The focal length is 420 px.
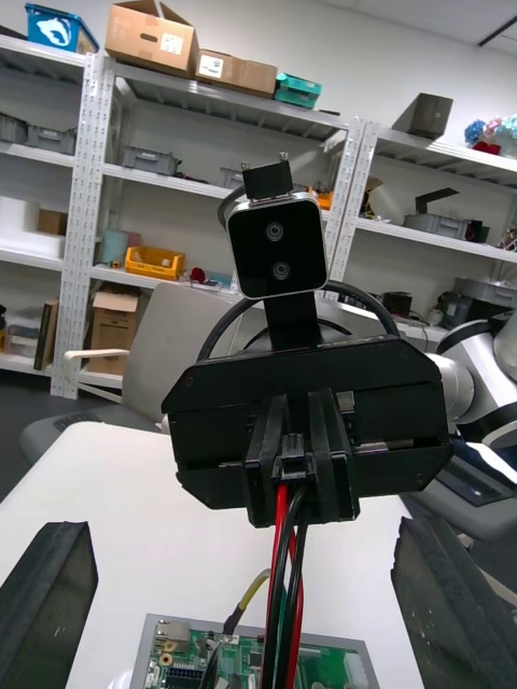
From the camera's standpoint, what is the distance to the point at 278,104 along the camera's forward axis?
2191mm

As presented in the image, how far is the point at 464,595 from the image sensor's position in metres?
0.084

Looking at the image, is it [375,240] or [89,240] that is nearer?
[89,240]

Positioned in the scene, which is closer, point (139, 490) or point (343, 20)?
point (139, 490)

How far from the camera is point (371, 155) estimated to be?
2.322m

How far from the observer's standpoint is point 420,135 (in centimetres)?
225.1

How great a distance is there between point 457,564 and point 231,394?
11.0cm

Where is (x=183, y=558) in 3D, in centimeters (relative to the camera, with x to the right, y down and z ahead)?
(-10.2, 30.9, 60.2)

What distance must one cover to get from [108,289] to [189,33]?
1373 millimetres

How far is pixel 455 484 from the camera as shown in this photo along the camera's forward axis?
148.6cm

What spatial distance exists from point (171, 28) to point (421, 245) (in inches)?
76.34

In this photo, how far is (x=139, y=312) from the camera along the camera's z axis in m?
2.485

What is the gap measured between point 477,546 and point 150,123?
111.80 inches

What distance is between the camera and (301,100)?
2174 millimetres

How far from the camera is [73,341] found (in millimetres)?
2372

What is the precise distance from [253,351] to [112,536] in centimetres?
53.5

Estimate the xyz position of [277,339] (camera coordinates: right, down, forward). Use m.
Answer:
(0.012, -0.002, 0.219)

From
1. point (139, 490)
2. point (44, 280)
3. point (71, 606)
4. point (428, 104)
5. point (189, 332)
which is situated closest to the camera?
point (71, 606)

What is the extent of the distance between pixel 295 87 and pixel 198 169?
2.514 ft

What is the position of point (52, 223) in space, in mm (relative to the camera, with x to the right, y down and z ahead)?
(-1196, -708, 2481)

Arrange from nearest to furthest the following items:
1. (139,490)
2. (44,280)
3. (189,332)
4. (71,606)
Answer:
(71,606), (139,490), (189,332), (44,280)

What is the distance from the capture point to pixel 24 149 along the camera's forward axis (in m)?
2.177
